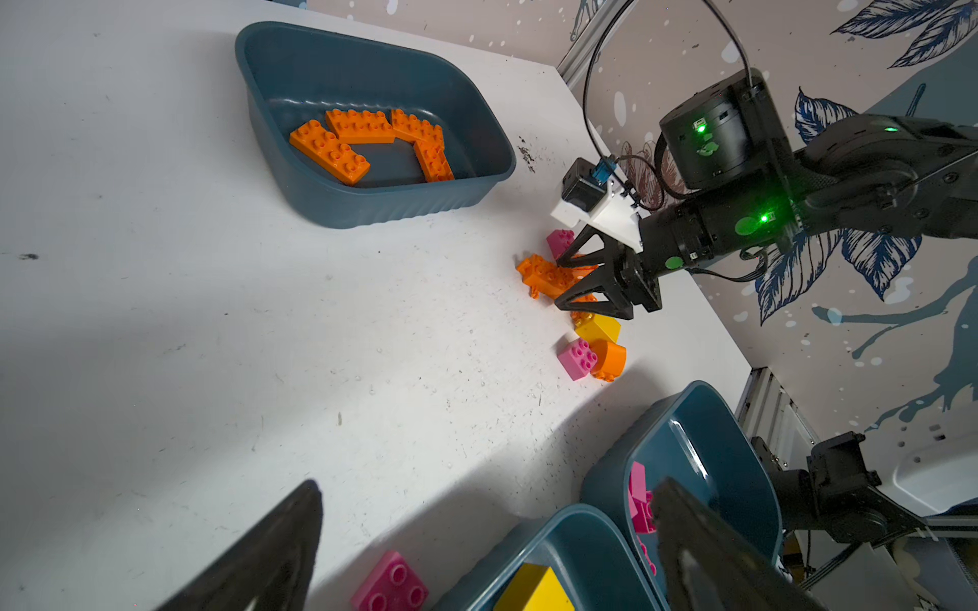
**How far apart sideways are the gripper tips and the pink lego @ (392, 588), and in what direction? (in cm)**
5.5 centimetres left

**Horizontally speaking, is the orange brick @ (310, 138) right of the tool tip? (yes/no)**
No

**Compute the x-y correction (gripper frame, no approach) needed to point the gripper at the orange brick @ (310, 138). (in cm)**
15.7 centimetres left, 6.9 centimetres up

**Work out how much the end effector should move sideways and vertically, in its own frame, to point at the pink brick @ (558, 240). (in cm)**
9.8 centimetres right, 5.1 centimetres down

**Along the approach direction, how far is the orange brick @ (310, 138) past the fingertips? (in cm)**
Roughly 28.2 centimetres

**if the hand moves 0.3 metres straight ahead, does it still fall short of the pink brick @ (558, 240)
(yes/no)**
Yes

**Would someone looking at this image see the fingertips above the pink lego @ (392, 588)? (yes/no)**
Yes

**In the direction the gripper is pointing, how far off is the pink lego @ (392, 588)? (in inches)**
Roughly 1.9 inches

